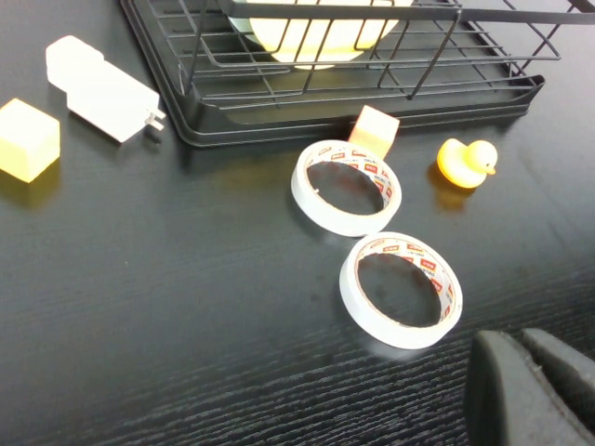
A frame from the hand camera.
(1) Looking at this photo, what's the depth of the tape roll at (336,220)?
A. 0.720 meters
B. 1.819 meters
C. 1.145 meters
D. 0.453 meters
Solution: D
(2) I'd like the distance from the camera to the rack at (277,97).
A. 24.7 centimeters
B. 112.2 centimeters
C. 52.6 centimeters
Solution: C
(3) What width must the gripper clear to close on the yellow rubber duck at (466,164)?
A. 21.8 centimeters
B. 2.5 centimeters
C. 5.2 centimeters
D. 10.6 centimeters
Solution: C
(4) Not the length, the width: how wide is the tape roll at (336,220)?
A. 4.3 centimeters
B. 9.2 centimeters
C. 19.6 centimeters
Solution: B
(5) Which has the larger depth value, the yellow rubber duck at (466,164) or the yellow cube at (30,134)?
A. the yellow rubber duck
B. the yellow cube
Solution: A
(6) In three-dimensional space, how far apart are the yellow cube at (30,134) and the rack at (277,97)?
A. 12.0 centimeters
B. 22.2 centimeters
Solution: B
